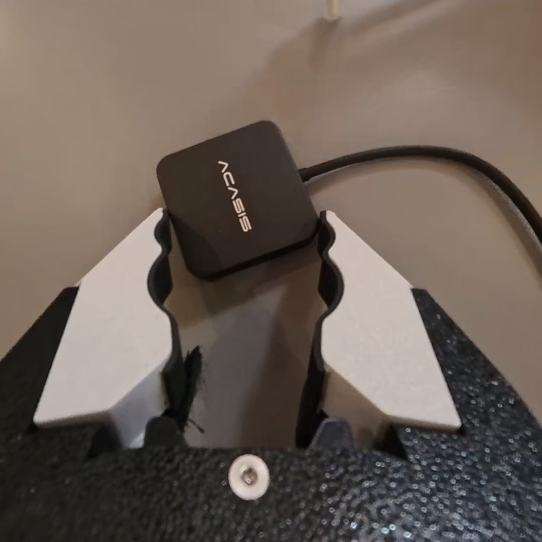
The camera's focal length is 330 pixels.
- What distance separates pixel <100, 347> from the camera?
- Around 2.9 inches.
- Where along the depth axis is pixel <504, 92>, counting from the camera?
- Around 6.1 inches.
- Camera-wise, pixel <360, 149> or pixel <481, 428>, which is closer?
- Pixel <481, 428>.
